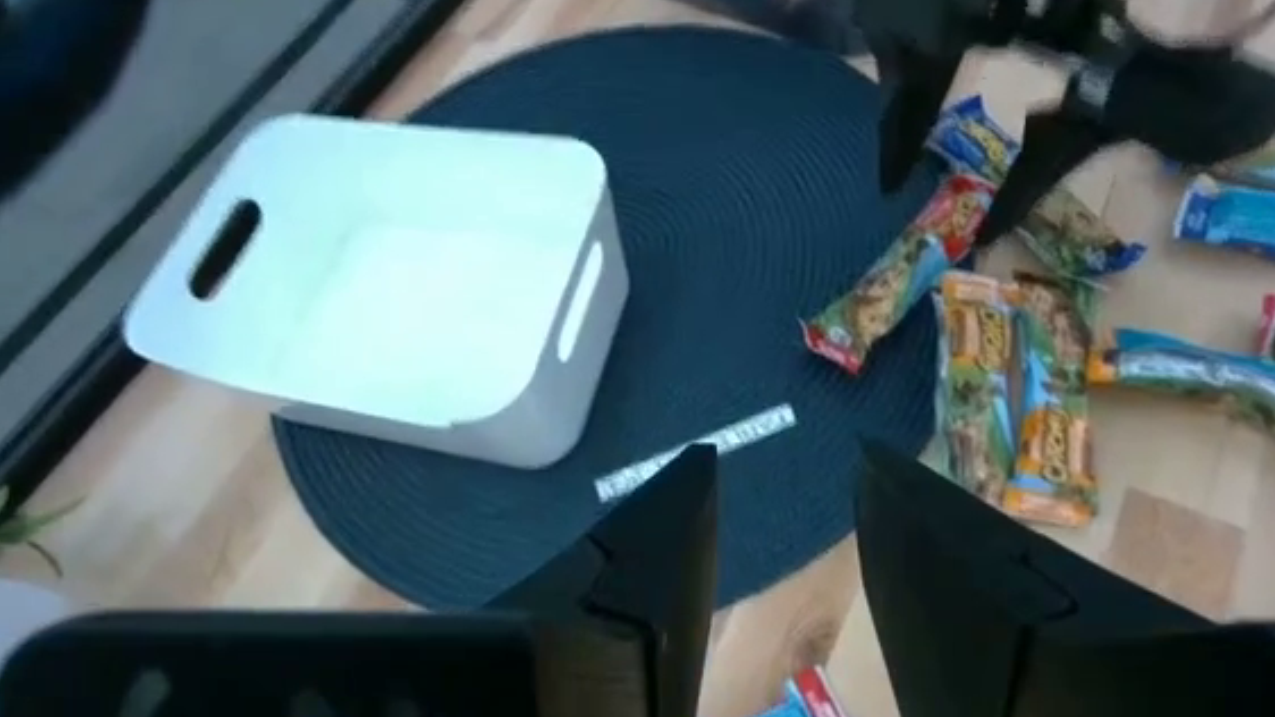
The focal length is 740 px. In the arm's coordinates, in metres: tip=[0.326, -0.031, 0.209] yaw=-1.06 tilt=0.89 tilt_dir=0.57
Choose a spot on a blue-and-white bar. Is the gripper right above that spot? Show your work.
Blue-and-white bar: pixel (786, 715)
Spot straight below the gripper: (794, 670)
Gap right in the picture ≈ -0.004 m
Gap up in the picture ≈ -0.017 m
Picture right, in the arm's axes = (cos(yaw), sin(yaw)) = (cos(-1.06), sin(-1.06)) = (0.489, -0.872)
Picture up, in the arm's axes = (-sin(yaw), cos(yaw)) = (0.872, 0.489)
Move = gap right × picture right + gap up × picture up = -0.004 × (0.489, -0.872) + (-0.017) × (0.872, 0.489) = (-0.017, -0.005) m
Target = tip + move = (0.326, -0.031) + (-0.017, -0.005) = (0.309, -0.036) m
Length of the move = √((-0.017)² + (-0.005)²) = 0.018 m
Lined up (within 0.02 m)? 0.018 < 0.02, so yes
